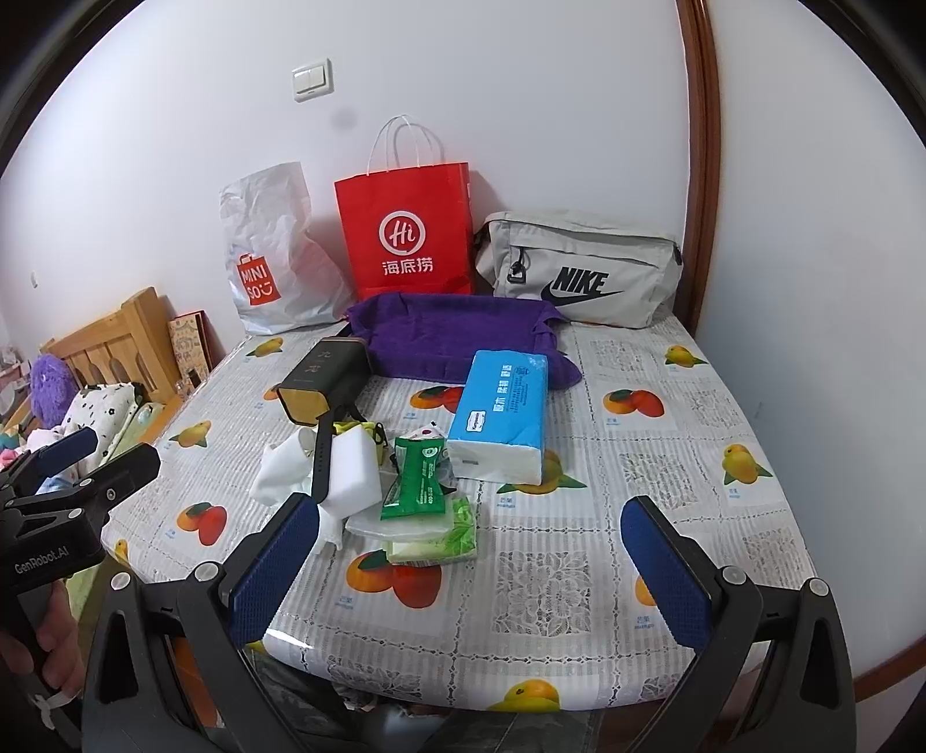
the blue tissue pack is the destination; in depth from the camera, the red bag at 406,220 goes closer
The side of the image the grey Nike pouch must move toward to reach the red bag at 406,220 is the left.
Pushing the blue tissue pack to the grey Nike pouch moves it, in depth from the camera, farther
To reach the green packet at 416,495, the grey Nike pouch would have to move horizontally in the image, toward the left.
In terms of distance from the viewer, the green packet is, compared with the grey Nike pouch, closer.
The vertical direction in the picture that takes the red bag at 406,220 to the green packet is down.
